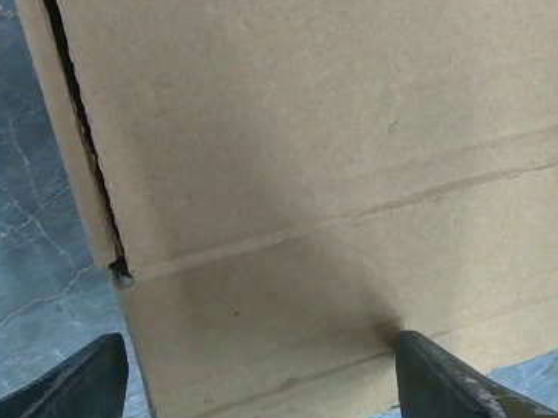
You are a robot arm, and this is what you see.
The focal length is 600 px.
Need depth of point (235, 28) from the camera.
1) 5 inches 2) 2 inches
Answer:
1
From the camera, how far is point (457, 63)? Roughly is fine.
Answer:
5 inches.
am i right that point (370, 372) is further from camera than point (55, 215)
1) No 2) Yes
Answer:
1
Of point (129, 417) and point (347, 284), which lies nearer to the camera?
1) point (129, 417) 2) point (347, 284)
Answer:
2
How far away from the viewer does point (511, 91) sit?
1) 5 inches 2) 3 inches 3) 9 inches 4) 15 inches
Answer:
1
